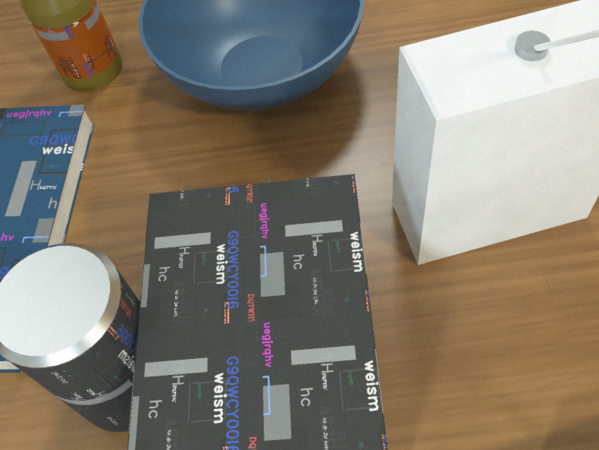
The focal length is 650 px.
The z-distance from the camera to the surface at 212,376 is 31 centimeters.
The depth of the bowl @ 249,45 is 56 centimeters.
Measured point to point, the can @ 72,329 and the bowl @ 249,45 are 33 centimeters apart.
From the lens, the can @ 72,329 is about 30 centimeters away.
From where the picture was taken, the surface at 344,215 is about 35 centimeters away.
